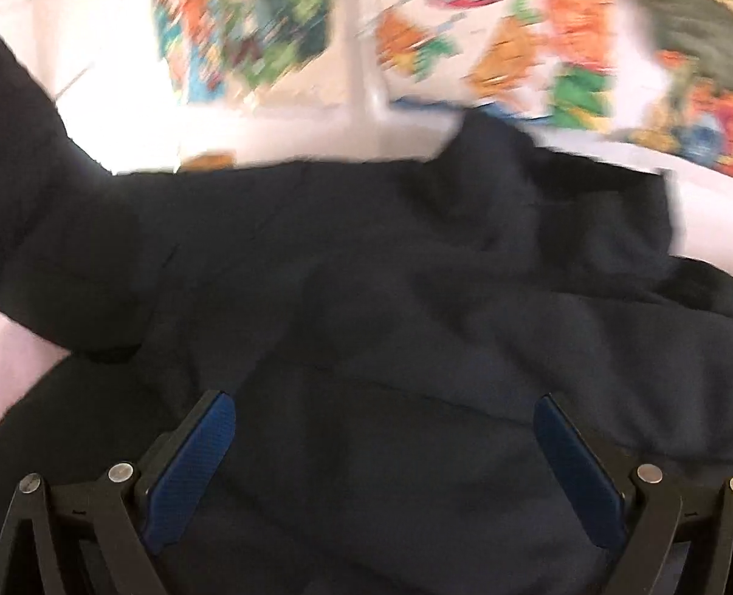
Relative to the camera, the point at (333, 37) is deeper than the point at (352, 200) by 0.13 m.
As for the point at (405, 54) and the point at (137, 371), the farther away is the point at (405, 54).
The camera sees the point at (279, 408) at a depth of 0.18 m.
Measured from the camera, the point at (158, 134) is 0.76 m away.
